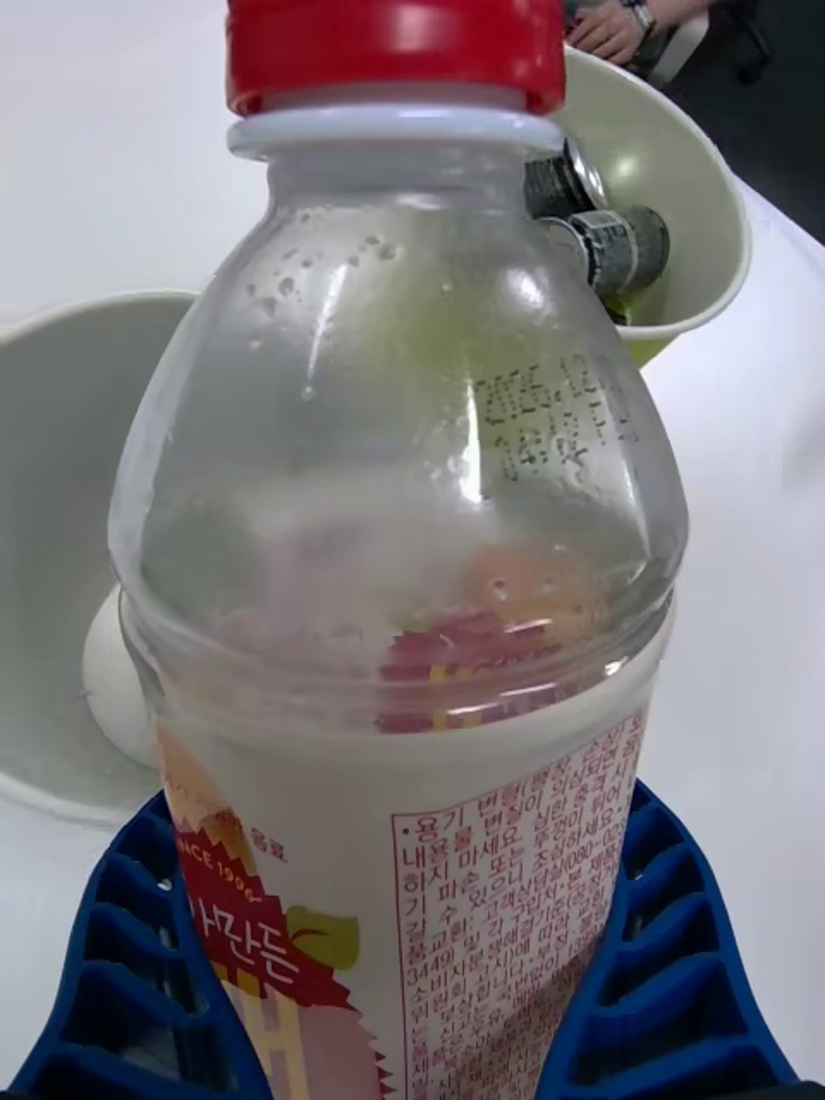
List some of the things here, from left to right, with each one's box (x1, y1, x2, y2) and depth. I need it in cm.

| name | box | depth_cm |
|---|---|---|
| white round object | [82, 586, 156, 767] | 41.6 |
| black can | [524, 138, 608, 218] | 41.5 |
| white round object | [553, 48, 751, 366] | 42.1 |
| black can | [569, 206, 670, 301] | 39.2 |

